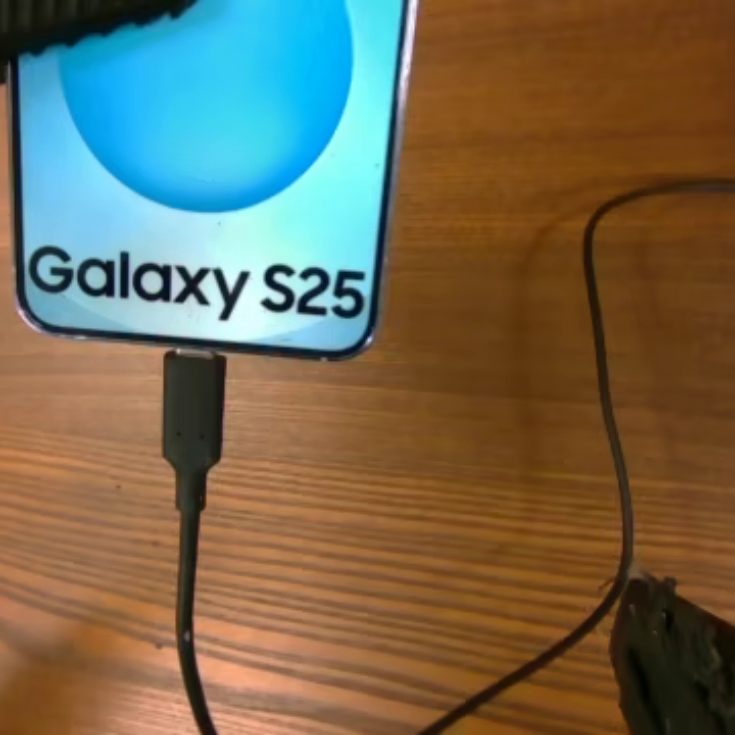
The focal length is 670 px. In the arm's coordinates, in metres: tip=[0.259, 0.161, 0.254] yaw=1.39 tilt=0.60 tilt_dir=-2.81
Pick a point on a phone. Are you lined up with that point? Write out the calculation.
Phone: pixel (209, 121)
Where the gripper would land, going straight down: (460, 476)
Offset right in the picture: about -0.020 m
Offset up in the picture: about 0.081 m
Picture right, in the arm's axes = (cos(yaw), sin(yaw)) = (cos(1.39), sin(1.39)) = (0.180, 0.984)
Picture up, in the arm's axes = (-sin(yaw), cos(yaw)) = (-0.984, 0.180)
Move = offset right * picture right + offset up * picture up = -0.020 * (0.180, 0.984) + 0.081 * (-0.984, 0.180) = (-0.083, -0.005) m
Goal = tip + move = (0.259, 0.161) + (-0.083, -0.005) = (0.176, 0.156) m
Length of the move = sqrt((-0.083)^2 + (-0.005)^2) = 0.083 m
Lined up (within 0.02 m)? 0.083 >= 0.02, so no
